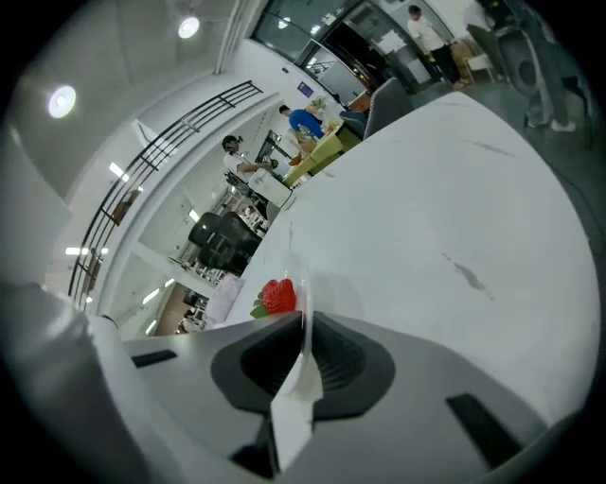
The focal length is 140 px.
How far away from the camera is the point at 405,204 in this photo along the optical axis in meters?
0.143

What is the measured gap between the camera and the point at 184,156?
222.6cm

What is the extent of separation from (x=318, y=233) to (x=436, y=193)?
0.190m

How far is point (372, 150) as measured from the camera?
0.933 ft

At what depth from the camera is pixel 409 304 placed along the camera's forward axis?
9.0 cm

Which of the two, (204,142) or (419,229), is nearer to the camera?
(419,229)

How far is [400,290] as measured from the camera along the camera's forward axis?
10.2 centimetres

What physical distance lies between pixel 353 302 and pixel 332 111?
5.022 m

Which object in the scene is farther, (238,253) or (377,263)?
(238,253)

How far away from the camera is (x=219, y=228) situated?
1.080 m

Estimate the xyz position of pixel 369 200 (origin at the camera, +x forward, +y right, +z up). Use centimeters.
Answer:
(19.9, 9.5, 6.3)

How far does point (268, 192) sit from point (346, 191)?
1.203 ft

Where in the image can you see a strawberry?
(279,295)

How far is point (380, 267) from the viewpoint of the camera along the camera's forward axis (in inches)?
5.09

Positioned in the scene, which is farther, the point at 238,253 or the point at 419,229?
the point at 238,253

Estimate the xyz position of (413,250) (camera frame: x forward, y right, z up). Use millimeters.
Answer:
(111, 96, -7)

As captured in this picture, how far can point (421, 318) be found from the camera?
7.7 cm

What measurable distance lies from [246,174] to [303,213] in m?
1.671
